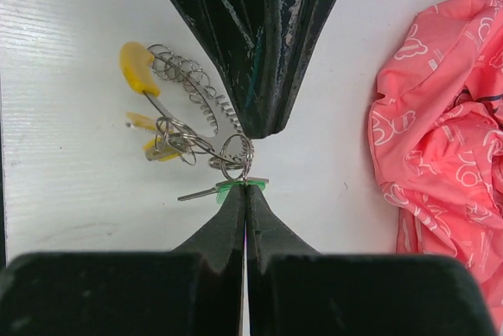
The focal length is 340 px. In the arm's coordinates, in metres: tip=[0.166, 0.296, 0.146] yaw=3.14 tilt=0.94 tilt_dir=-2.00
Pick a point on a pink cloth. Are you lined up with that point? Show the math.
Pink cloth: at (447, 127)
Spot straight below the gripper: (161, 165)
Error right in the image ≈ 0.309 m
Error up in the image ≈ 0.031 m
Image right, in the arm's axes = (cos(yaw), sin(yaw)) = (cos(3.14), sin(3.14)) = (-1.000, 0.002)
Image up, in the arm's axes = (-sin(yaw), cos(yaw)) = (-0.002, -1.000)
Move = error right · image right + error up · image up = 0.309 · (-1.000, 0.002) + 0.031 · (-0.002, -1.000) = (-0.309, -0.030) m
Goal = tip + move = (0.166, 0.296) + (-0.309, -0.030) = (-0.143, 0.266) m
Length of the move = √((-0.309)² + (-0.030)²) = 0.310 m
Lined up (within 0.02 m)? 0.310 ≥ 0.02, so no
